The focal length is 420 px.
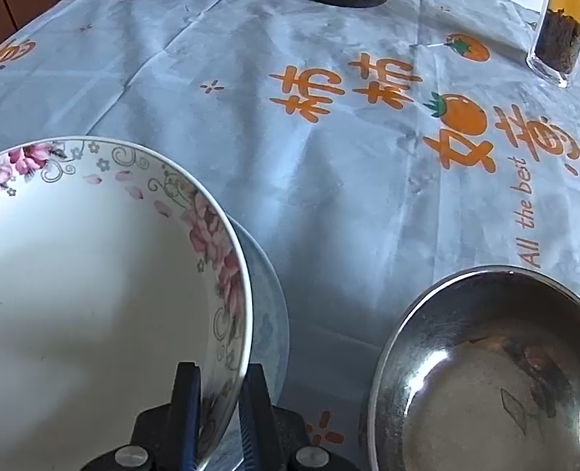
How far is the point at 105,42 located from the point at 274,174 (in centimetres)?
29.0

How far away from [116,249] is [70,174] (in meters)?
0.044

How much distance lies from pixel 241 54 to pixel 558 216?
0.306m

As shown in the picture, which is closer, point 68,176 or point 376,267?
point 68,176

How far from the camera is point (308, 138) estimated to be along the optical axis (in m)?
0.293

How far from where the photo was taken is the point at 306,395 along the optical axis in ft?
0.610

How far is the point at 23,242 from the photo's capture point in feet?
0.529

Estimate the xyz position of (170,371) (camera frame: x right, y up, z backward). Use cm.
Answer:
(-4.1, -4.7, -13.3)

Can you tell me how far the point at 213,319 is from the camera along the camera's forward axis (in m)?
0.135

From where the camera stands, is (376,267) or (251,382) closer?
(251,382)

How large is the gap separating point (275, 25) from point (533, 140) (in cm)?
28.2

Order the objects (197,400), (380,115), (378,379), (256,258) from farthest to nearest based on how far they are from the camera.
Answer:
1. (380,115)
2. (256,258)
3. (378,379)
4. (197,400)

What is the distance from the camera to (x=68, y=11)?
1.575ft

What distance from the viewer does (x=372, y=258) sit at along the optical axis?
0.768 ft

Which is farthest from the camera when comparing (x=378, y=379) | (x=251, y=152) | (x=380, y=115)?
(x=380, y=115)

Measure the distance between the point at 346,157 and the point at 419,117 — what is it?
0.084 meters

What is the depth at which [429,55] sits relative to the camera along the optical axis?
38.3 cm

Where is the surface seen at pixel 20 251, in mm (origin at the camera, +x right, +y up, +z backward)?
(-121, -6, -159)

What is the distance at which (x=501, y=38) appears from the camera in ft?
1.441

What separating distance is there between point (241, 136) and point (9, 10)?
225.5cm

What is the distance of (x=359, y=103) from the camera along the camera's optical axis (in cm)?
32.3

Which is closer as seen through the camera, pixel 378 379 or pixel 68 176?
pixel 378 379

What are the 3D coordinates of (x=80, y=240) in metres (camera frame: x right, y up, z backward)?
(-0.090, -0.001, -0.163)
